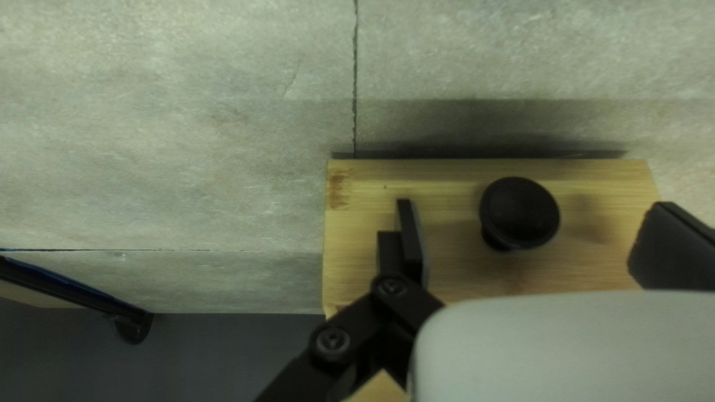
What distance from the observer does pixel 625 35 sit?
136 mm

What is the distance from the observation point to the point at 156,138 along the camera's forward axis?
0.194m

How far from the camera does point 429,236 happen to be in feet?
0.550

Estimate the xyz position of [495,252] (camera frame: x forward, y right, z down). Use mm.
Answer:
(166, 58, 21)

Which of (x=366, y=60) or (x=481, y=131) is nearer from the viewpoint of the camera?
(x=366, y=60)

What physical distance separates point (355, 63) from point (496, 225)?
8.4 cm

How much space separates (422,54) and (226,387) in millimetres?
609

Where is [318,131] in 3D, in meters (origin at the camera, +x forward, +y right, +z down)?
(0.186, -0.018, -0.033)

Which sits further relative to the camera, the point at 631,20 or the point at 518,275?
the point at 518,275

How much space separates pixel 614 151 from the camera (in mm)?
202

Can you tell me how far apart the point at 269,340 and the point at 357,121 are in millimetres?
531

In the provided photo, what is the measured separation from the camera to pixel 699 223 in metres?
0.126

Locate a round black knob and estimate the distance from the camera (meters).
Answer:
(518, 211), 0.163 meters

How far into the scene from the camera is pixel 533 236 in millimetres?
158

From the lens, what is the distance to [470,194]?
0.175 m

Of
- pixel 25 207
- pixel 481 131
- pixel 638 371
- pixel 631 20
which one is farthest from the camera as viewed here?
pixel 25 207

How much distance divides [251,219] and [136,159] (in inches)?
3.62

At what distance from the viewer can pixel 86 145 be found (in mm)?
199
